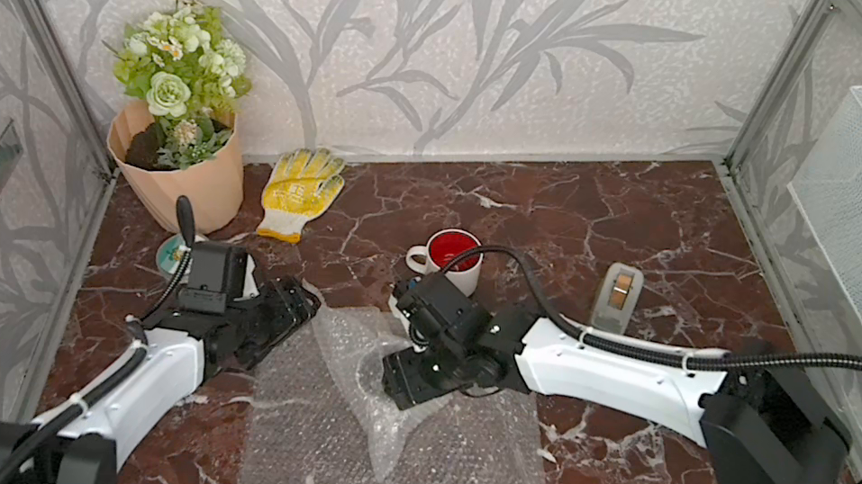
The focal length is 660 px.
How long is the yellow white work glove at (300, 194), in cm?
21.5
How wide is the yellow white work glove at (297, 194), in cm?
12.5
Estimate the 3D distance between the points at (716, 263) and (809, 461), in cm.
65.7
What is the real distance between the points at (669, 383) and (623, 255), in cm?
62.0
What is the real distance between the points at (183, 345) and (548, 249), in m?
0.67
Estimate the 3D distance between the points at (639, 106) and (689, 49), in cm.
13.1
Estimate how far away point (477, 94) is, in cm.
117.3
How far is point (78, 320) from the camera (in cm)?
102.1
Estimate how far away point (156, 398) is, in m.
0.56
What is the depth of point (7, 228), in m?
0.98
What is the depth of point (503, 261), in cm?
109.0
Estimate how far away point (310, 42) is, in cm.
108.1
